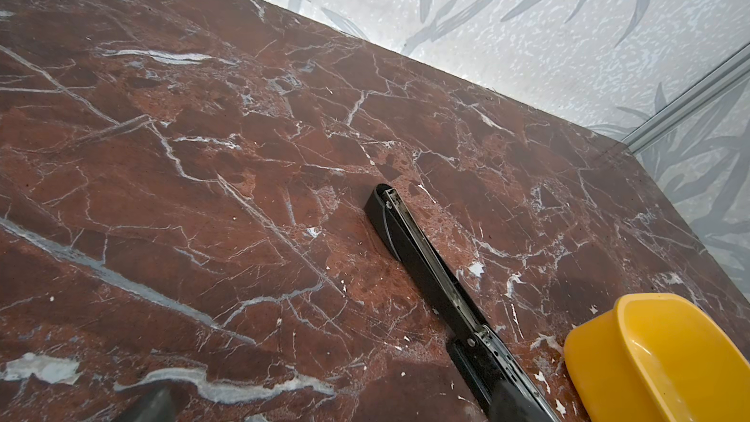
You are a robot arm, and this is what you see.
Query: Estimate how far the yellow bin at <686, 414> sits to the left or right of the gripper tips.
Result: 359mm to the right.
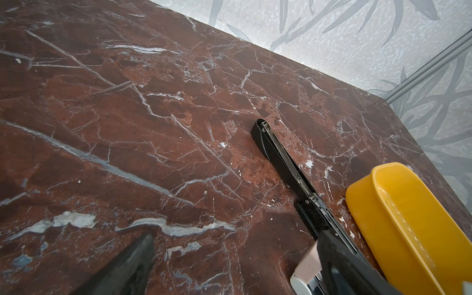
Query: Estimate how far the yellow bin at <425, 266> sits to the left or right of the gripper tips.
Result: 234mm to the right.
